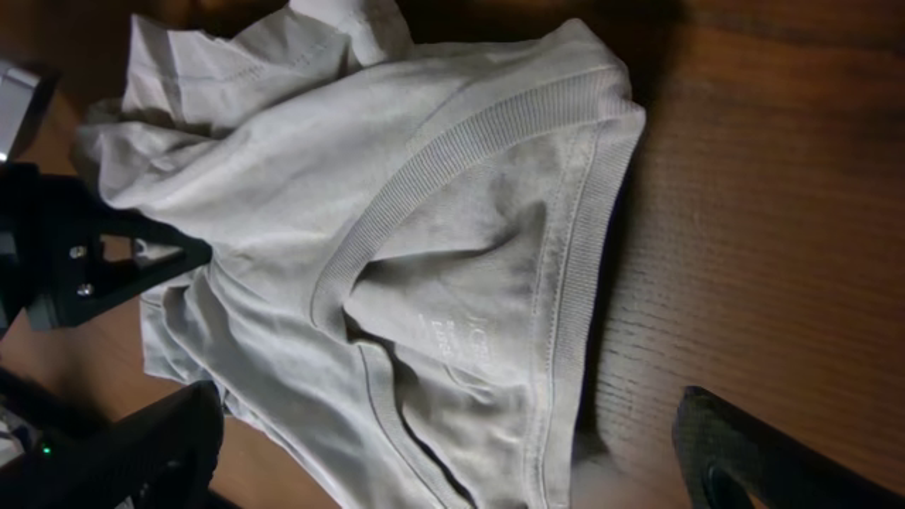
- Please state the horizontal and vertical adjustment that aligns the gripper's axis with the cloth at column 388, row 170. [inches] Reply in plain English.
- To line the gripper up with the cloth at column 388, row 170 in its own frame, it should move 0.9in left and 1.1in up.
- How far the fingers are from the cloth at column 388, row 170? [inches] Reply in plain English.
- Right now, the cloth is 4.2in from the gripper tips.
